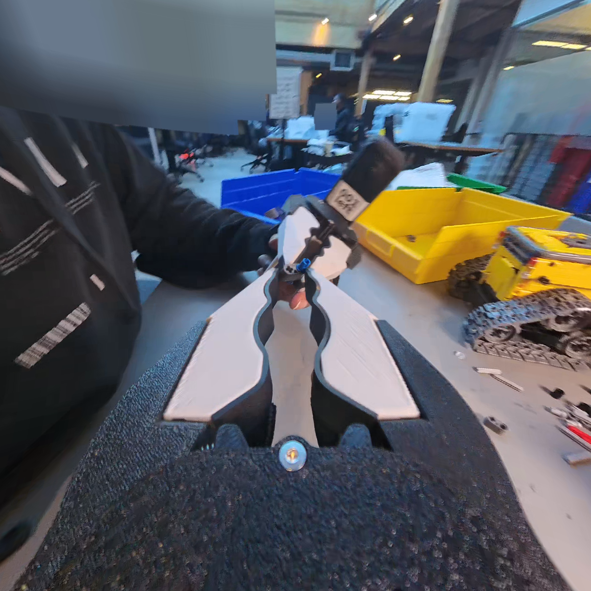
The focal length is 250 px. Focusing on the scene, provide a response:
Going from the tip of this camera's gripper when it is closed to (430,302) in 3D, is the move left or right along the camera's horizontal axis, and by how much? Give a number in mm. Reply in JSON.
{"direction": "right", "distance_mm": 200}

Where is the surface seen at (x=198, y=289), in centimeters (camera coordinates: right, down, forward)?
(-14.5, -0.9, 37.0)

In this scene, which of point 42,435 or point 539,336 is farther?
point 539,336

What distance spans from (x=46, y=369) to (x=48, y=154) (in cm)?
17.7

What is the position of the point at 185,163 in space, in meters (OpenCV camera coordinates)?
(-1.973, -2.371, 4.447)

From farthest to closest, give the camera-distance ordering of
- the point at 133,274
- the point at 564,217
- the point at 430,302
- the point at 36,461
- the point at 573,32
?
the point at 573,32 → the point at 564,217 → the point at 430,302 → the point at 133,274 → the point at 36,461

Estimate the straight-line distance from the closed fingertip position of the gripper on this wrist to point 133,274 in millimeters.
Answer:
223

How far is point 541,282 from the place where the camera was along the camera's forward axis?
0.252m

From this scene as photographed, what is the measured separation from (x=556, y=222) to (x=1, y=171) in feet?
2.246

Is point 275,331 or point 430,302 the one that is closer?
point 275,331

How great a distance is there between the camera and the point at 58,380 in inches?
6.64

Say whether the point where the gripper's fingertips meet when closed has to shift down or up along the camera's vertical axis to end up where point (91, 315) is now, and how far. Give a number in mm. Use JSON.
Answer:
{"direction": "down", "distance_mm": 30}

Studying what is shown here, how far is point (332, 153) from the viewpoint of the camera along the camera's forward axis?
2153 millimetres

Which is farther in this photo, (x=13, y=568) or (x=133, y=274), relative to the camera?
(x=133, y=274)

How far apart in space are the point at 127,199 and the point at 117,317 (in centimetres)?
17.0

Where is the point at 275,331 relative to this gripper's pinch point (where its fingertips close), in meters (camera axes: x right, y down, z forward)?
(-0.024, 0.059, 0.150)

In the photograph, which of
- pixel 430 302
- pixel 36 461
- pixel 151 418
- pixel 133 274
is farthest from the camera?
pixel 430 302

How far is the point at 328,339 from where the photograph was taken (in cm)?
8.7

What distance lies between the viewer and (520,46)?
4161mm

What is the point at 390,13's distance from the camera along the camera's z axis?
15.880 ft

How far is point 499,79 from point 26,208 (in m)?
7.034

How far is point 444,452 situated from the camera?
0.056 m

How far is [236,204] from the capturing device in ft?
1.878

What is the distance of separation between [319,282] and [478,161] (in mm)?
6593

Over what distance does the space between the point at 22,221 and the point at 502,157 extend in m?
6.438

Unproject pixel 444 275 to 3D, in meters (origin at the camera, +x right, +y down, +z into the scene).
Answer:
(0.249, -0.033, 0.414)

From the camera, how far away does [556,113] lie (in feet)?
12.059
